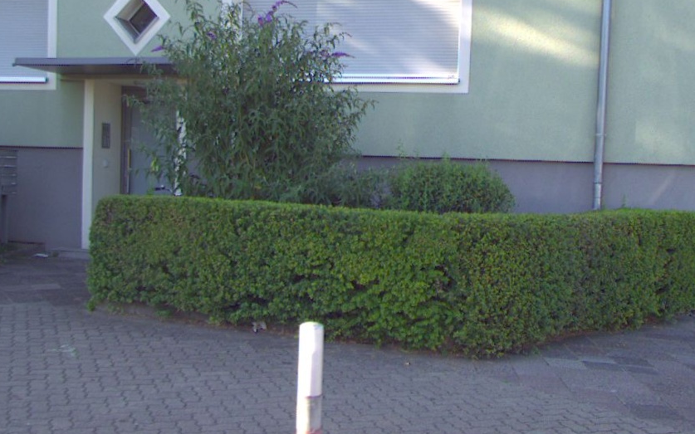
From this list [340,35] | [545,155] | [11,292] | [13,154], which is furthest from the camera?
[13,154]

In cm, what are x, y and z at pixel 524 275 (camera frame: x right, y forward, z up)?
(138, 654, -44)

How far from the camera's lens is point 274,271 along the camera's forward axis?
6720 mm

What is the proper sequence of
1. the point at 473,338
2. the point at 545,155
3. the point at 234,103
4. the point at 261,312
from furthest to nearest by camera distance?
the point at 545,155
the point at 234,103
the point at 261,312
the point at 473,338

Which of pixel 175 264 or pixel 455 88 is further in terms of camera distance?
pixel 455 88

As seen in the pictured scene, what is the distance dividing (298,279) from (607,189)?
4519 millimetres

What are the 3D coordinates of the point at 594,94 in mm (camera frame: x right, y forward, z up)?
(2812, 9579, 1358)

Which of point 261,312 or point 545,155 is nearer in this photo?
point 261,312

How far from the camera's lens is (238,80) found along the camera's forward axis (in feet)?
24.9

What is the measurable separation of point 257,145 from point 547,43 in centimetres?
379

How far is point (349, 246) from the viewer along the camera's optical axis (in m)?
6.55

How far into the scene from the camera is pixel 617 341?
749cm

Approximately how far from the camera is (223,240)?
267 inches

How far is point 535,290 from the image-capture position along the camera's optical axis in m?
6.82

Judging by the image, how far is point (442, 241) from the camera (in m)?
6.39

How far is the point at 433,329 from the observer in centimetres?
651

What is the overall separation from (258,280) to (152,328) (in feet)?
3.13

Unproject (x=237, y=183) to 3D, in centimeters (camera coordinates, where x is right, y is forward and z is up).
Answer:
(-102, 759, 30)

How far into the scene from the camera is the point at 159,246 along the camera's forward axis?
22.9 ft

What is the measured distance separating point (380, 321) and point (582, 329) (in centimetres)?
240

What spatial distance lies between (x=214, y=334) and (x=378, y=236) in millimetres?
1542

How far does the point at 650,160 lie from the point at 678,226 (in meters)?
1.25

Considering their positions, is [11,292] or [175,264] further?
[11,292]
